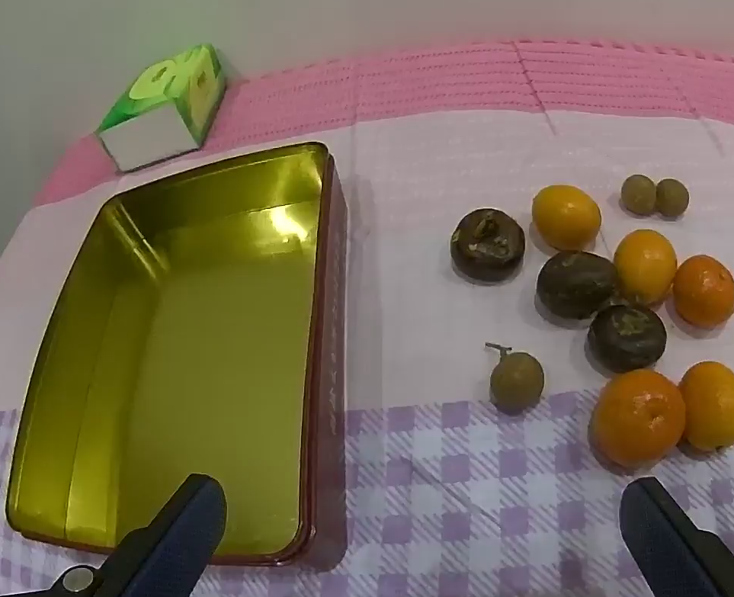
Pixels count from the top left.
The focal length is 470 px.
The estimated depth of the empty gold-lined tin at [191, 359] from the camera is 26.1 centimeters.
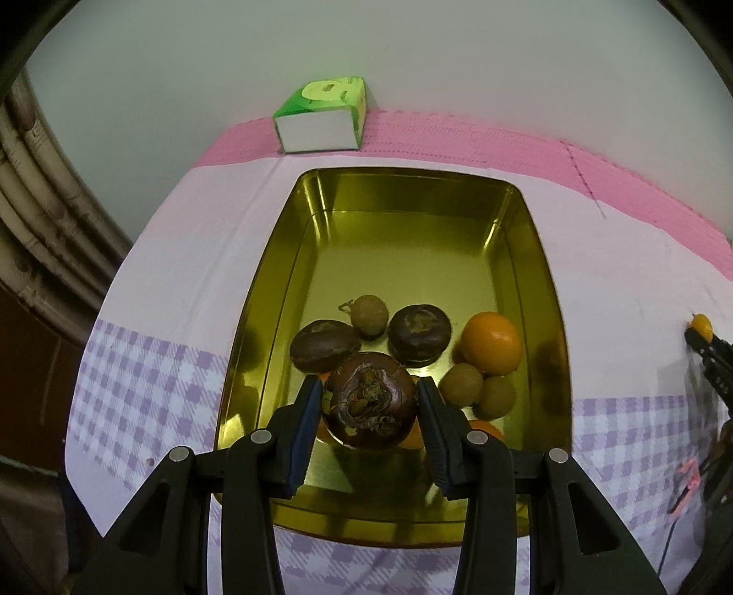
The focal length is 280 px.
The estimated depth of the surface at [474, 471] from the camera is 6.5 centimeters.
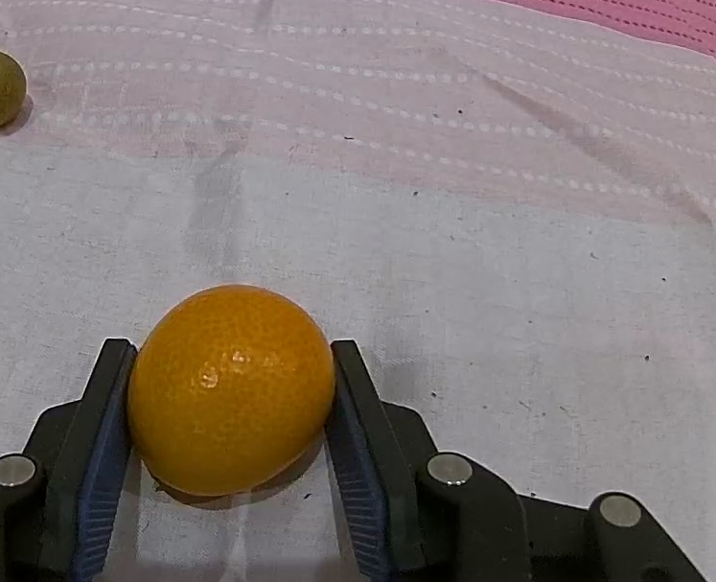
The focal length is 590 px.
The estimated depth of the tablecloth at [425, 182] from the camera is 16.6 centimeters.
